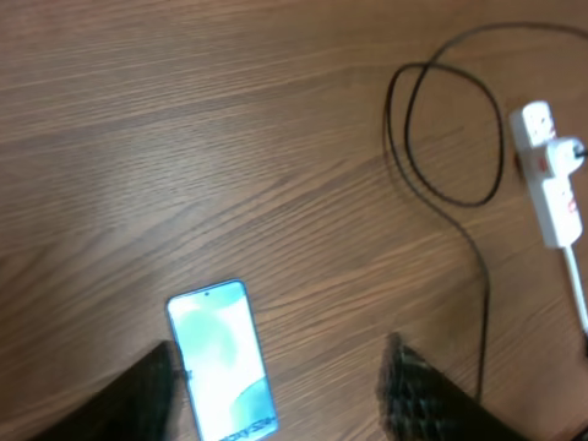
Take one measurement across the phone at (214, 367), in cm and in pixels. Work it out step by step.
Physical size: about 7.1 cm
Edge pixels: (186, 374), (260, 356)
Size in pixels = sqrt((260 - 186)^2 + (374 - 356)^2) = 76 px
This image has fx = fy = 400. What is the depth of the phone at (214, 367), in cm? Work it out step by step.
Depth = focal length * physical size / size in pixels = 400 * 7.1 / 76 = 37.4 cm
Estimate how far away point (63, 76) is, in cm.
34.4
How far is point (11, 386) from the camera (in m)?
0.317
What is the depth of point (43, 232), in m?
0.332
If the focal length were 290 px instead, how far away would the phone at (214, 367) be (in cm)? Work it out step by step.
Depth = focal length * physical size / size in pixels = 290 * 7.1 / 76 = 27.1 cm
